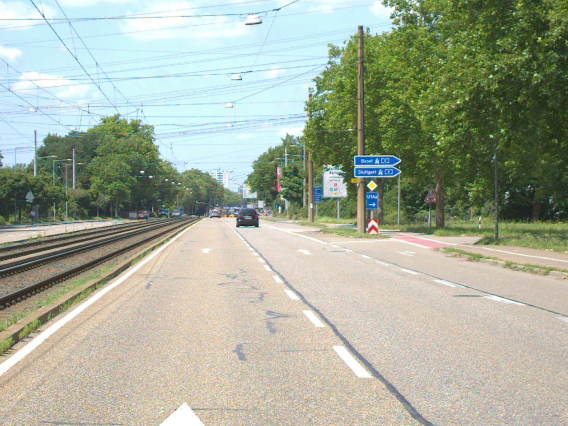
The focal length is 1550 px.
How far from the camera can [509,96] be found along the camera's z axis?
61401 millimetres

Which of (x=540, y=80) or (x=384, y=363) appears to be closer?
(x=384, y=363)

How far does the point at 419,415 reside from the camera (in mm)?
11629

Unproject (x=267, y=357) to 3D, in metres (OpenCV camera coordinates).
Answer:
(-0.17, 1.47, 15.90)

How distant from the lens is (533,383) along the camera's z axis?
45.7ft

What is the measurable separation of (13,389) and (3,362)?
1871mm

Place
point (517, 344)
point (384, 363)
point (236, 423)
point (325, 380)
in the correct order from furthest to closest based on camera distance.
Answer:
point (517, 344)
point (384, 363)
point (325, 380)
point (236, 423)

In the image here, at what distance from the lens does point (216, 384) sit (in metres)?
13.4

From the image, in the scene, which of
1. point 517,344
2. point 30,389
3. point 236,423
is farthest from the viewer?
point 517,344

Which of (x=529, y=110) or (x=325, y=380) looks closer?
(x=325, y=380)

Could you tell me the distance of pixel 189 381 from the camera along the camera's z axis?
13573mm

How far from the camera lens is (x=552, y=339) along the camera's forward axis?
18.6 metres

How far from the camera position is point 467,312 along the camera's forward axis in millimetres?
23349

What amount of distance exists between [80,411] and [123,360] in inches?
148

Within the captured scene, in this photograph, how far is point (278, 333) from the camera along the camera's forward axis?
18896mm

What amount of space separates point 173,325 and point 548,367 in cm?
604

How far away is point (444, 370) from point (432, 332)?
451 cm

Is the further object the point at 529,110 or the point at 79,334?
the point at 529,110

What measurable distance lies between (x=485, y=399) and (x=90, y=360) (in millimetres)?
4324

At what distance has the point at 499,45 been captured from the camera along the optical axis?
5424cm

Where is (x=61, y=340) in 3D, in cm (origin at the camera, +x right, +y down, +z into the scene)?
(-252, 143, 1739)

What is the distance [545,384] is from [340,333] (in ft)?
17.3

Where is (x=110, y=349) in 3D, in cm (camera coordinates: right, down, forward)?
(-184, 145, 1644)
